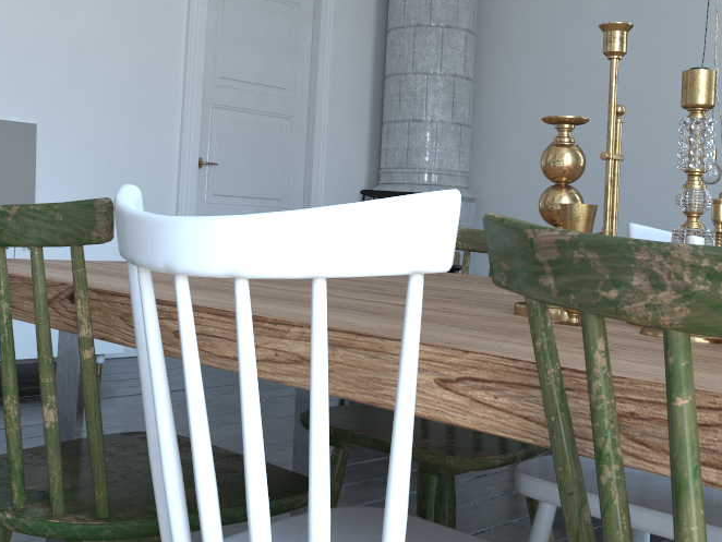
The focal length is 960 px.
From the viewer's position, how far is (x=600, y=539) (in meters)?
2.68

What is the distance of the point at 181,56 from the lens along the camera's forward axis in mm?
5470

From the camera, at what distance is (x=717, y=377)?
2.31ft

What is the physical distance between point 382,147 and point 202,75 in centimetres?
147

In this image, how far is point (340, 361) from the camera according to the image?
875 mm

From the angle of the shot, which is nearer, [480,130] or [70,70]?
[70,70]

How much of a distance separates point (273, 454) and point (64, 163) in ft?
7.81

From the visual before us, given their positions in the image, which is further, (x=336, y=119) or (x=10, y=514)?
(x=336, y=119)

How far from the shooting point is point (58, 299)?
4.05 feet

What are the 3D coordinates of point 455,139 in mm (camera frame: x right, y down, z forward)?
(621, -872, 6316)

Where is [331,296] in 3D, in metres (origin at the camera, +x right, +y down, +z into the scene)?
(-0.04, 0.03, 1.31)

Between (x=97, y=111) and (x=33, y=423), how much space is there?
209 cm

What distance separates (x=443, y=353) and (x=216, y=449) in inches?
33.0

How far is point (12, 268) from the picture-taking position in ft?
4.69

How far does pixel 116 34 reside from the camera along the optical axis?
16.9ft

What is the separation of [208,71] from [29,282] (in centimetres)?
459

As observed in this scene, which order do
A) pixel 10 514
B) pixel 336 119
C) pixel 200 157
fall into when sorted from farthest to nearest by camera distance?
1. pixel 336 119
2. pixel 200 157
3. pixel 10 514

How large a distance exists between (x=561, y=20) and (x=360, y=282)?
4996mm

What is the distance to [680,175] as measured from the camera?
18.5 ft

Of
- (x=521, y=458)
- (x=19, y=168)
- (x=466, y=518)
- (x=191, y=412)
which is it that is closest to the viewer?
(x=191, y=412)

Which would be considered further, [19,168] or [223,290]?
[19,168]

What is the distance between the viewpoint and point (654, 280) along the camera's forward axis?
1.84 ft

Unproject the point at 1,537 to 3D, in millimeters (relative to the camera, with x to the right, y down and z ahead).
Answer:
(-504, 372, 1361)
